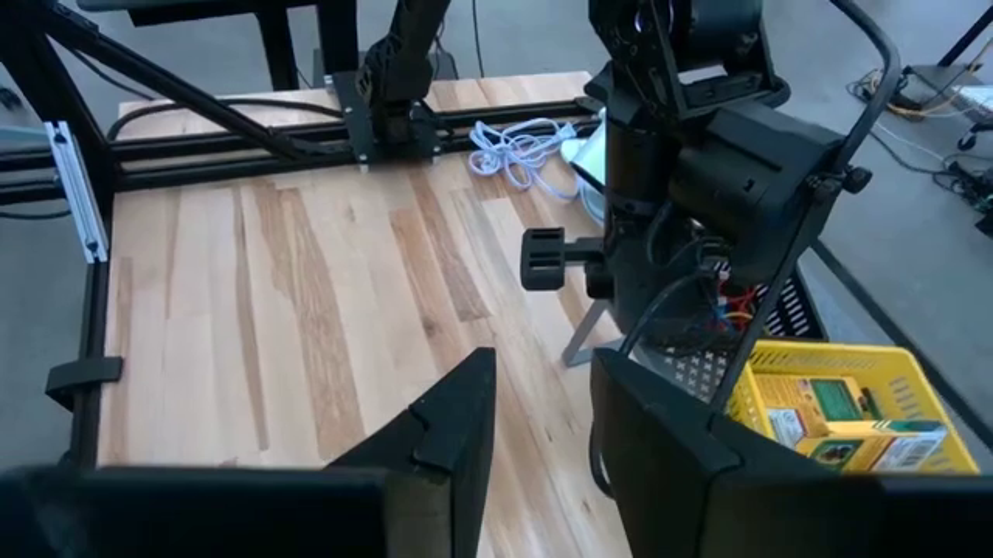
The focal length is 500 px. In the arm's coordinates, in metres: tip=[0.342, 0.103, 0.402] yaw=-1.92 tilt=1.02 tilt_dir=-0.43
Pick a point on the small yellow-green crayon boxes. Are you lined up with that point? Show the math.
Small yellow-green crayon boxes: at (846, 409)
Going straight down, the gripper lands: below the picture
Error right in the picture ≈ 0.304 m
Error up in the picture ≈ 0.112 m
Picture right, in the arm's axes = (cos(yaw), sin(yaw)) = (cos(-1.92), sin(-1.92)) = (-0.342, -0.940)
Picture up, in the arm's axes = (-sin(yaw), cos(yaw)) = (0.940, -0.342)
Move = error right * picture right + error up * picture up = 0.304 * (-0.342, -0.940) + 0.112 * (0.940, -0.342) = (0.001, -0.324) m
Goal = tip + move = (0.342, 0.103) + (0.001, -0.324) = (0.343, -0.221) m
Distance to move = sqrt(0.001^2 + (-0.324)^2) = 0.324 m
Lined up (within 0.02 m)? 0.324 >= 0.02, so no
